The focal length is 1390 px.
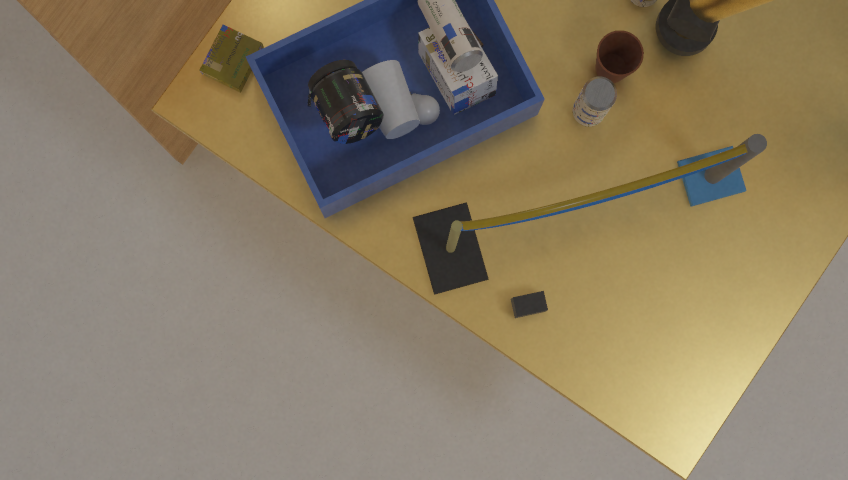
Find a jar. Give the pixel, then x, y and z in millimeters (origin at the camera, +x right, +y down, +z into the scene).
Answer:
[345,102], at (-116, -203, 2056)

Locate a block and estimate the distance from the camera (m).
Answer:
[529,304], 2.157 m

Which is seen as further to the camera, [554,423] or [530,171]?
[554,423]

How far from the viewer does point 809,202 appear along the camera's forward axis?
222.6cm

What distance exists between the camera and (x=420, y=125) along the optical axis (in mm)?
2230

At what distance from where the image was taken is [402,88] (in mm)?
2138

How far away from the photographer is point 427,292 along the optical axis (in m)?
2.203

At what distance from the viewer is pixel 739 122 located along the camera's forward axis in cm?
223.9

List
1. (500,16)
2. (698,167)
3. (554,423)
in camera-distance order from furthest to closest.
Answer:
(554,423)
(500,16)
(698,167)

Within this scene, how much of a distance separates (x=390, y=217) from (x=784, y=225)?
629 millimetres

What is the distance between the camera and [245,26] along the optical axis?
224.8 centimetres

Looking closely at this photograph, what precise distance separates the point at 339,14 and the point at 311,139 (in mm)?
214

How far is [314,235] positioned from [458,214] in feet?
2.854

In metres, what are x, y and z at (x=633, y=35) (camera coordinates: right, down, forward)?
(0.324, -0.317, 2.154)

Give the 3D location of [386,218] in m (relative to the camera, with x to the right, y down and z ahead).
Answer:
(-0.060, -0.034, 2.216)

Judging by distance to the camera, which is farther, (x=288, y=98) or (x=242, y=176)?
(x=242, y=176)

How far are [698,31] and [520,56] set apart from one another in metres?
0.273

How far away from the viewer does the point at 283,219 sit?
3024mm

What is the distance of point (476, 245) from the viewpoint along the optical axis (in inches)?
86.51
